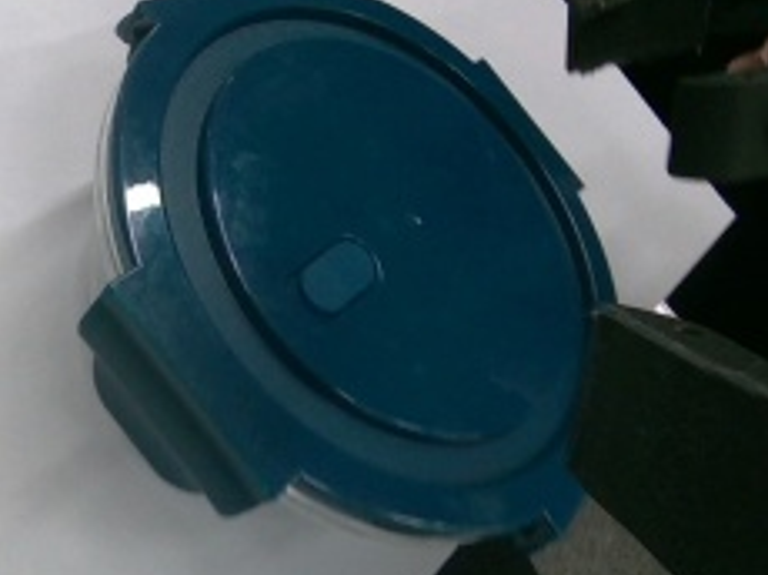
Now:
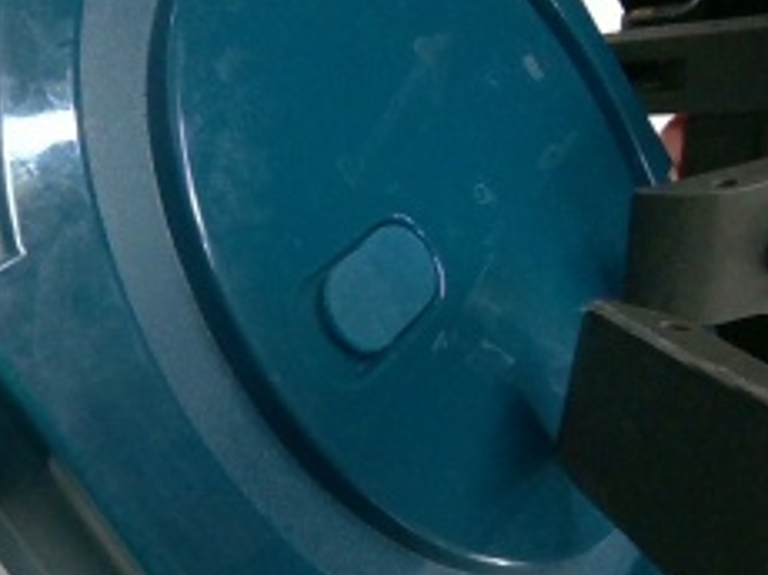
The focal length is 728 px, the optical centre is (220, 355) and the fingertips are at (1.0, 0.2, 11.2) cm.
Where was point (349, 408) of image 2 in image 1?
[319, 342]
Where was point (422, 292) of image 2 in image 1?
[365, 278]
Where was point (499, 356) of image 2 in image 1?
[426, 309]
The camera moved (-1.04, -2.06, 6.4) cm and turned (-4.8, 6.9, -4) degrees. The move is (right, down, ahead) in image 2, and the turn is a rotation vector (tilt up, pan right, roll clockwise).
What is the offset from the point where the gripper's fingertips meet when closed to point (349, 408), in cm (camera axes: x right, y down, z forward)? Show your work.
In image 1: (319, 342)
Lens distortion: small
With the camera's turn undone = (319, 342) rotated by (4.8, -6.9, 4) degrees = (234, 285)
Disparity in y = 285 - 408 = -123 px
Pixels from centre = 285 - 355 = -70 px
Depth = (focal length × move down - pixels from centre × move ahead) / disparity = (728 × (-2.06) - (-70) × 6.4) / (-123) = (-1499.68 - (-448)) / (-123) = -1051.68 / (-123) = 8.6 cm
Right of the camera = (x - centre x) × depth / focal length = (349 - 220) × 8.6 / 728 = 1.5 cm
Down from the camera = (y - centre y) × depth / focal length = (408 - 355) × 8.6 / 728 = 0.6 cm
Offset = (right, down, depth) - fingertips = (1.5, 0.6, 8.6) - (1.0, 0.2, 11.2) = (0.5, 0.4, -2.6) cm
Is that point where the fingertips would close? maybe
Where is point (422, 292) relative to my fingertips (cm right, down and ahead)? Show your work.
In image 1: (365, 278)
Lens distortion: small
With the camera's turn undone = (365, 278) rotated by (4.8, -6.9, 4) degrees = (284, 225)
Disparity in x = 284 - 422 = -138 px
Pixels from centre = 284 - 220 = 64 px
Depth = (focal length × move right - pixels from centre × move ahead) / disparity = (728 × (-1.04) - 64 × 6.4) / (-138) = (-757.12 - 409.6) / (-138) = -1166.72 / (-138) = 8.5 cm
Right of the camera = (x - centre x) × depth / focal length = (422 - 220) × 8.5 / 728 = 2.4 cm
Down from the camera = (y - centre y) × depth / focal length = (292 - 355) × 8.5 / 728 = -0.7 cm
Offset = (right, down, depth) - fingertips = (2.4, -0.7, 8.5) - (1.0, 0.2, 11.2) = (1.4, -0.9, -2.7) cm
Is that point where the fingertips would close? maybe
